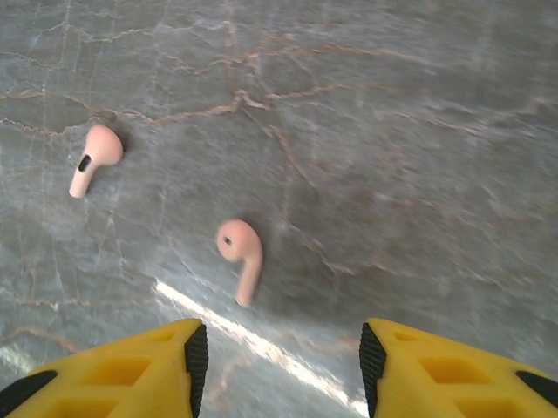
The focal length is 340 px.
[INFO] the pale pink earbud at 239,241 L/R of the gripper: left
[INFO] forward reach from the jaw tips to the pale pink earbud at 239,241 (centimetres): 4
